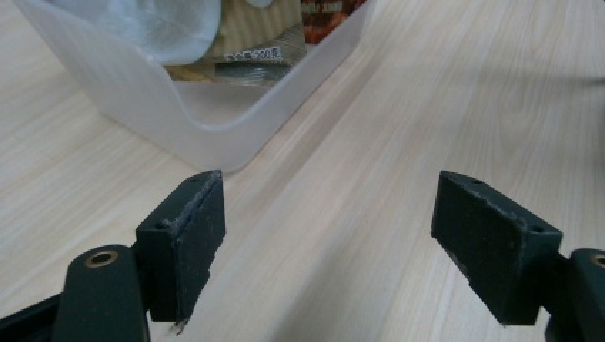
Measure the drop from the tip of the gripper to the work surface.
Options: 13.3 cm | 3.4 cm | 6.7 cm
6.7 cm
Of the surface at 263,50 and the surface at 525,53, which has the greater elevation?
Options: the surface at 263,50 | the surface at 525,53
the surface at 263,50
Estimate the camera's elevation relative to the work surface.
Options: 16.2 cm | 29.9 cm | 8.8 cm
16.2 cm
